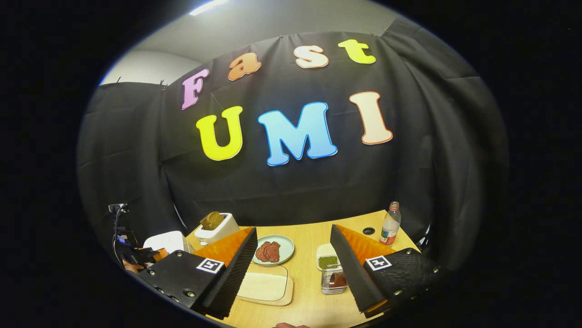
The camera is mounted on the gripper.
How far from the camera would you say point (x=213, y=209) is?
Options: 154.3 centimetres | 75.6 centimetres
75.6 centimetres
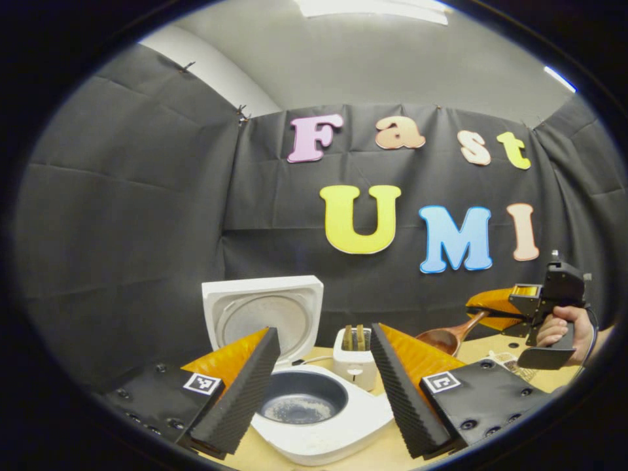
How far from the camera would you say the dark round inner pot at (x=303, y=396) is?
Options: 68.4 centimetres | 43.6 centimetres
43.6 centimetres
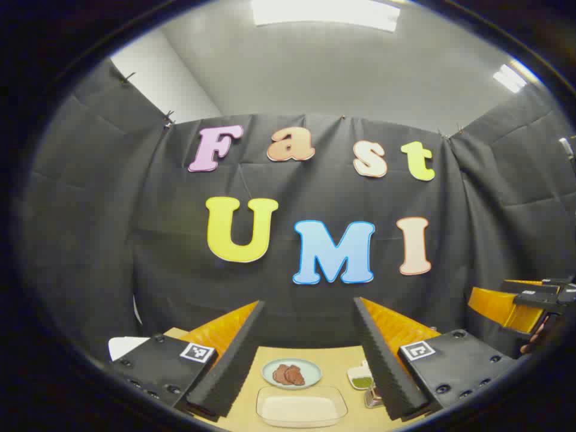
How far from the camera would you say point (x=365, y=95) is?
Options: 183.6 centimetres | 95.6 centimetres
183.6 centimetres
